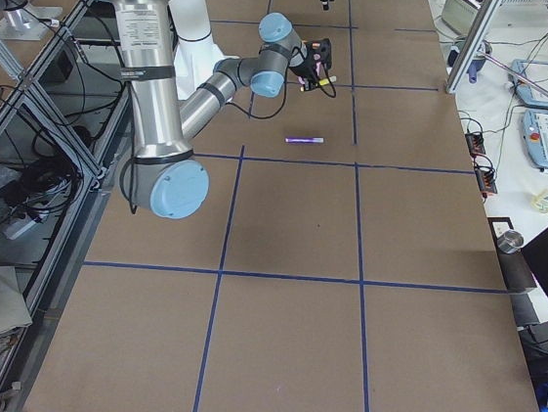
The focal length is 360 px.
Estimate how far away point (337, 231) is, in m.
1.10
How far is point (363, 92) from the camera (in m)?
1.45
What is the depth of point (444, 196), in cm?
116.9
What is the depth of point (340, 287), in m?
1.00
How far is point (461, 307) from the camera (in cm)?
96.8
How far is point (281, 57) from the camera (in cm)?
92.4
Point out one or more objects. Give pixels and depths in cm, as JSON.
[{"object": "purple highlighter pen", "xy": [290, 139], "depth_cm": 129.7}, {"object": "purple handled pan", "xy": [478, 65], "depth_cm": 161.5}, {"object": "silver white toaster", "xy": [463, 0], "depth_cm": 175.0}, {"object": "orange terminal block", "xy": [484, 176], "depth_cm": 128.8}, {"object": "small metal cup", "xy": [510, 242], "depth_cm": 108.9}, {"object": "clear plastic bottle", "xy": [542, 202], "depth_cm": 122.7}]
